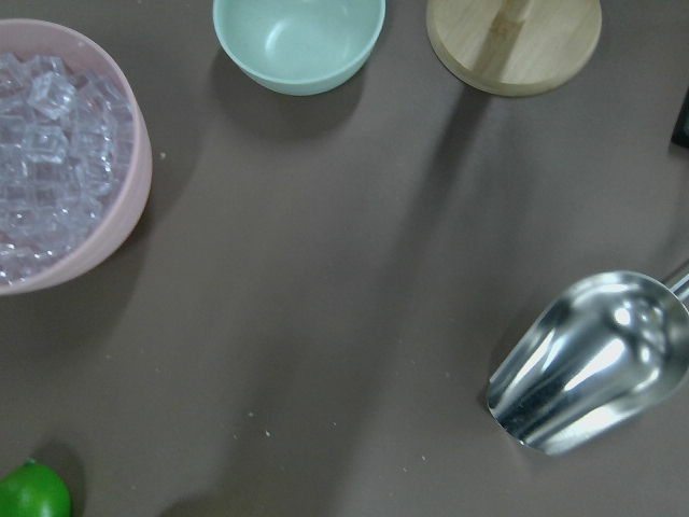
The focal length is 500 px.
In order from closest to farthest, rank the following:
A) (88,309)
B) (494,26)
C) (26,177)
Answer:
1. (26,177)
2. (88,309)
3. (494,26)

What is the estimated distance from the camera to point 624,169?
0.409 m

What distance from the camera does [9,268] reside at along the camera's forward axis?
359 millimetres

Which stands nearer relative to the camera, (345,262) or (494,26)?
(345,262)

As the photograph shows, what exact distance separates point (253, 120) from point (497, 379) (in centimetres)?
29.0

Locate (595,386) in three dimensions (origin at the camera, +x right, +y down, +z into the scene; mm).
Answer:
(177, 91, 352)

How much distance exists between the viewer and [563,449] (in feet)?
1.158

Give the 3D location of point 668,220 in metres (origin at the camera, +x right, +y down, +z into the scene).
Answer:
(0.259, -0.029, 0.399)

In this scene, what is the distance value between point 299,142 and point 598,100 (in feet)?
0.839

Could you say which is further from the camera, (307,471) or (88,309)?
(88,309)

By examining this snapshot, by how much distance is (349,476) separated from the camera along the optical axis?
36.9 cm

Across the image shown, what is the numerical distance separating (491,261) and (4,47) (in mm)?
403

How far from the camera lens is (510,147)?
0.416 meters

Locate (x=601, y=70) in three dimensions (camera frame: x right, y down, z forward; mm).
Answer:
(220, -160, 427)

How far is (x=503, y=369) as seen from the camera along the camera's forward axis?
36.1 centimetres

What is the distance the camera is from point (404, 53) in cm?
43.8

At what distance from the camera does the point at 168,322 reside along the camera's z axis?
0.397m

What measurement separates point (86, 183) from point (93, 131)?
0.126 ft

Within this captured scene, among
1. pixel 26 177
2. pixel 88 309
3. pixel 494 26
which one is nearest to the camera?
pixel 26 177

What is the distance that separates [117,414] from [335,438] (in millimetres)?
169

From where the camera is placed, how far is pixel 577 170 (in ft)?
1.345

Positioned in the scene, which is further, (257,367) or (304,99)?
(304,99)
